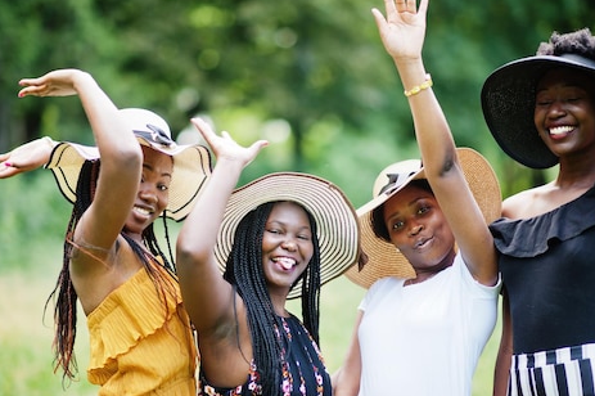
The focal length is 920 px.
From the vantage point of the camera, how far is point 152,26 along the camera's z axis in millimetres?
20936

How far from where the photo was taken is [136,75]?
70.9 ft

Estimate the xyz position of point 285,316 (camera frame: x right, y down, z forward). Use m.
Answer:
(-0.05, 0.47, 3.64)

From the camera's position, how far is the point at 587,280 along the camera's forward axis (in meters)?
3.22

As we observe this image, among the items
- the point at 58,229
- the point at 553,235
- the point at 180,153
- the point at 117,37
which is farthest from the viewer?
the point at 117,37

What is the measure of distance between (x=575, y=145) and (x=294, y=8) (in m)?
18.1

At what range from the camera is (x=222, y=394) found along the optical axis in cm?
336

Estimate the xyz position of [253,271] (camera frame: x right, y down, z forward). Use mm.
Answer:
(-171, 289, 3592)

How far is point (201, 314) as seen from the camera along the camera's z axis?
3.24m

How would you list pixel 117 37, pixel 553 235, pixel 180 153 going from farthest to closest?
pixel 117 37
pixel 180 153
pixel 553 235

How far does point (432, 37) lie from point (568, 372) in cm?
1991

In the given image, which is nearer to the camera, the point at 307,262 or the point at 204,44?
the point at 307,262

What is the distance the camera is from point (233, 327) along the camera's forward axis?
3.36 m

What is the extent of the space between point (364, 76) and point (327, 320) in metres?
12.4

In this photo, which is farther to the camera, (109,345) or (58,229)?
(58,229)

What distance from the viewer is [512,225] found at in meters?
3.54

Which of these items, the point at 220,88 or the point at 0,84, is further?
the point at 220,88

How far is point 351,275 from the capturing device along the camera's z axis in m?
4.23

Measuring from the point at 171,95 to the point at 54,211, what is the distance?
8.62 meters

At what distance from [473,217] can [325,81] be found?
21155 millimetres

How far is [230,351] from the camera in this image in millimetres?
3362

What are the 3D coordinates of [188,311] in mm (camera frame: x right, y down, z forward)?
(-387, 402, 3246)

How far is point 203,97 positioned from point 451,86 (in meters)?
6.19
